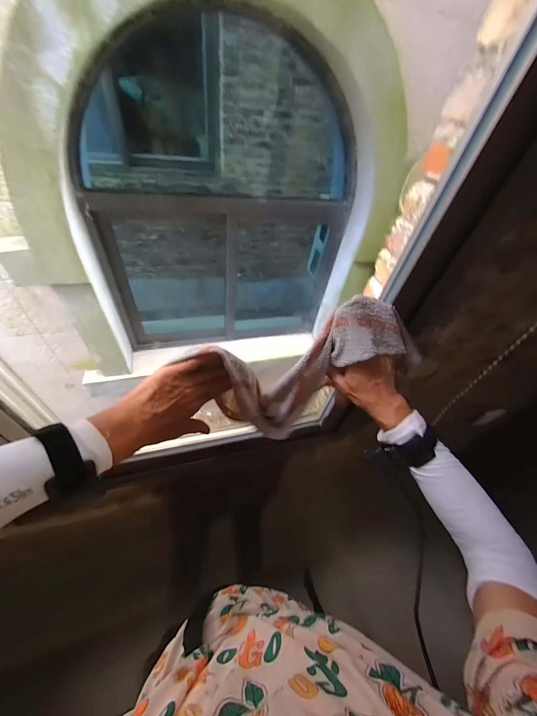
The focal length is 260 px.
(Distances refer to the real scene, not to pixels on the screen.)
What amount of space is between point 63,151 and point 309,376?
1115 mm

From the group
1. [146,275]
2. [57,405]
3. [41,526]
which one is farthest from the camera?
[146,275]

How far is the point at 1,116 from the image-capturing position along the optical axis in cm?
74.9

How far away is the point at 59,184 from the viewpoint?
34.46 inches

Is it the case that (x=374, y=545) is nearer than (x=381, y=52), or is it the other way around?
(x=374, y=545)

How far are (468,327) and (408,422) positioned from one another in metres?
0.24

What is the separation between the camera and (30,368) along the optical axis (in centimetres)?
144.6

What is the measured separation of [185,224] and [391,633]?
8.270ft

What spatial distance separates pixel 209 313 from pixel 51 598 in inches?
92.15

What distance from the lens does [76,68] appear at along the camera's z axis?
28.63 inches

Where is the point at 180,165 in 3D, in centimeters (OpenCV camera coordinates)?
(-66.6, -145.9, 198.3)

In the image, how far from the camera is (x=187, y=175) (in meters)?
2.02

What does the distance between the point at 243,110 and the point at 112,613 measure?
251.4 cm

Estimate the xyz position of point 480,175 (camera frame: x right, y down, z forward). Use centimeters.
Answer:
(22.9, -19.7, 28.3)

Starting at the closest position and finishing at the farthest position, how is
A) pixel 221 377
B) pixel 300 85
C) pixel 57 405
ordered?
1. pixel 221 377
2. pixel 57 405
3. pixel 300 85

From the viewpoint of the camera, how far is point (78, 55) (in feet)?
2.32

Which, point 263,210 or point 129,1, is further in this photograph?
point 263,210

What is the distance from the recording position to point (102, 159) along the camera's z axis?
1747mm

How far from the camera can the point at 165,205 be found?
2004mm

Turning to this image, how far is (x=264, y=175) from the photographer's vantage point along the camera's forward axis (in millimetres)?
2038

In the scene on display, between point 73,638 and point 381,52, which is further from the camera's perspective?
point 381,52

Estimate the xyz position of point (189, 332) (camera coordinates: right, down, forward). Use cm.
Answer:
(-52.1, -16.9, 173.8)

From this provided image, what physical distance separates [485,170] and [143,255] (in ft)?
7.86
